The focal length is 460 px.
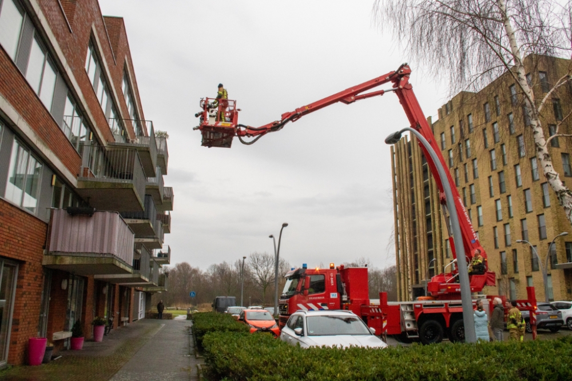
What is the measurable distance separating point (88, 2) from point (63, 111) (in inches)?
163

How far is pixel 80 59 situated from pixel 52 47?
2.76 meters

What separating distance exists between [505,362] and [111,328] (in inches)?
839

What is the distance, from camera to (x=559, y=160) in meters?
37.1

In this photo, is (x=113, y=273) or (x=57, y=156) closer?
(x=57, y=156)

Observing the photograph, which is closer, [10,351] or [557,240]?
[10,351]

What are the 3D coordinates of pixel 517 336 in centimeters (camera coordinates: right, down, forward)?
(639, 403, 1273)

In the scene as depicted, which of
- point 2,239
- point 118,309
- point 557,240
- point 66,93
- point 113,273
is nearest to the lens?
point 2,239

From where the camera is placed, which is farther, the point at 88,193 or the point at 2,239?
the point at 88,193

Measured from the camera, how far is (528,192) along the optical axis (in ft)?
132

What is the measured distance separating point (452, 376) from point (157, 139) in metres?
26.6

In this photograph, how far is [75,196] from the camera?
14.9m

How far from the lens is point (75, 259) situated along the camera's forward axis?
482 inches

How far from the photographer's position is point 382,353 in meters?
6.06

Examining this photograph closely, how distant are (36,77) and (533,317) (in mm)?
15423

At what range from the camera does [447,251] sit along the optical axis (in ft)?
175

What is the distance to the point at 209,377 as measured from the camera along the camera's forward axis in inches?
317

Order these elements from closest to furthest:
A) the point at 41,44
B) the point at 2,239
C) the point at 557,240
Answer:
the point at 2,239
the point at 41,44
the point at 557,240

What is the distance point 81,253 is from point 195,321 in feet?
21.1

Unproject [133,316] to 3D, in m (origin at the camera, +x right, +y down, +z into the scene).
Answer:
(-12.33, 10.23, 37.41)

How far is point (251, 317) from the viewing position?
2061 cm

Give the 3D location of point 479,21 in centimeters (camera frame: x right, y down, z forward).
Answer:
(462, -404, 1102)

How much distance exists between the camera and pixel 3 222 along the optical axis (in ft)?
30.5
